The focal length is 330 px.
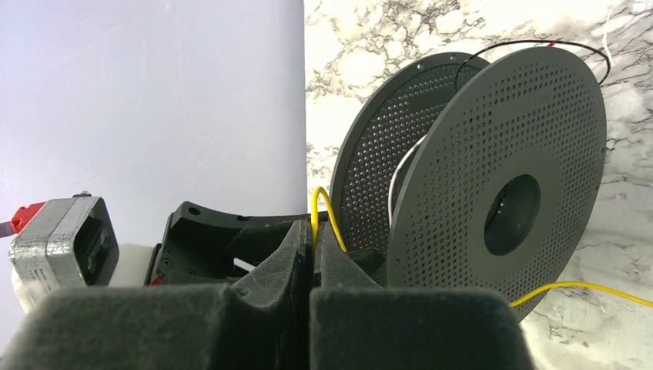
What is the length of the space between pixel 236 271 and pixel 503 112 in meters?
0.188

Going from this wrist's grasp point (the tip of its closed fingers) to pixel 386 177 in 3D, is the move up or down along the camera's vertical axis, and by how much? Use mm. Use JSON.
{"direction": "up", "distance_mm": 25}

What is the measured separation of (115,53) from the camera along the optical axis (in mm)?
582

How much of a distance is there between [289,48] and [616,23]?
0.598 meters

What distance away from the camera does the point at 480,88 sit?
16.1 cm

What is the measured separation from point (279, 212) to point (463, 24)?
1.740 ft

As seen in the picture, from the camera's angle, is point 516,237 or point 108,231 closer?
point 108,231

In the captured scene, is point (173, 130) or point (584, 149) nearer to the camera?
point (584, 149)

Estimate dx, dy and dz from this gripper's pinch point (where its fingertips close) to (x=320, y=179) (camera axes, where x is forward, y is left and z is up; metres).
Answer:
(0.518, 0.010, 0.033)

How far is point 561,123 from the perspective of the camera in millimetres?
196

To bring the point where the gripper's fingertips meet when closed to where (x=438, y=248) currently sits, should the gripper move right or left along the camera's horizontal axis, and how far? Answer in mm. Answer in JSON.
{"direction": "right", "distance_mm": 63}

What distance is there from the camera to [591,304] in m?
0.263

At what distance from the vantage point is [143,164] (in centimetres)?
62.0

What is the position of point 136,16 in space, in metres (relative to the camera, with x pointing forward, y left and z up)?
(0.591, 0.343, 0.305)

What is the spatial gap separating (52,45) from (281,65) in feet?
1.297

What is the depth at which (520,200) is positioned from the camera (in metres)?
0.219

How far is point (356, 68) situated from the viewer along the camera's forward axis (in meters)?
0.530

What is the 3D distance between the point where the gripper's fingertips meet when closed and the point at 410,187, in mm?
47

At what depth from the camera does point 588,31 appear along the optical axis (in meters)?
0.251

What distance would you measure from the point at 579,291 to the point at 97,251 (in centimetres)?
34.0

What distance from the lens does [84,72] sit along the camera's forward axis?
1.849ft

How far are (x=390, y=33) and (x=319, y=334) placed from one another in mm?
484

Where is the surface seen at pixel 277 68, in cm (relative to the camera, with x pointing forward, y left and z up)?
(71.9, 11.0, 25.6)

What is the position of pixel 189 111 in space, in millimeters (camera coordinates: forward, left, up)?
(647, 270, 147)

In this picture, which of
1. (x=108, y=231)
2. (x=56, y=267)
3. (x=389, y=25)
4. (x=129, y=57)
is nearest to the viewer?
(x=56, y=267)

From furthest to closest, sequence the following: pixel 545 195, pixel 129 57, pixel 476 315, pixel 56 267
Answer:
pixel 129 57, pixel 545 195, pixel 56 267, pixel 476 315

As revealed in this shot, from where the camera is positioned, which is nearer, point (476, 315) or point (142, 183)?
point (476, 315)
